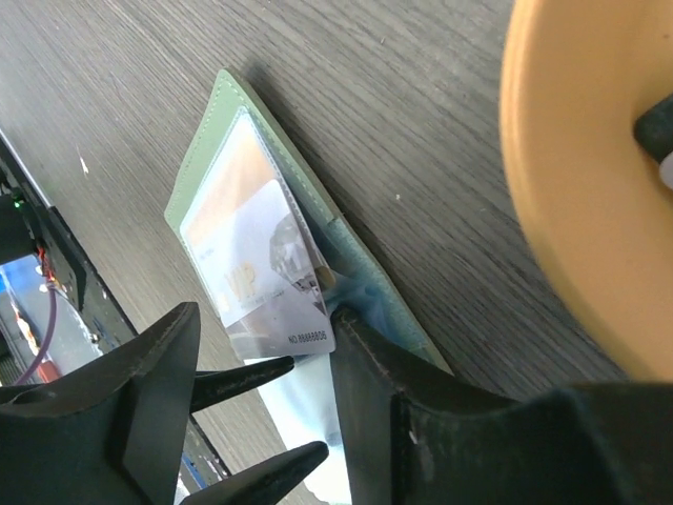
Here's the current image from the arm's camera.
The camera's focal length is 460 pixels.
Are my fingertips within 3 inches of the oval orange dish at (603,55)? no
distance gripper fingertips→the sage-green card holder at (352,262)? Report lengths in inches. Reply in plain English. 1.4 inches away.
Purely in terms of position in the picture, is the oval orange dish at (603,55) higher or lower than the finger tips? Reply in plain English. In the picture, the oval orange dish at (603,55) appears higher than the finger tips.
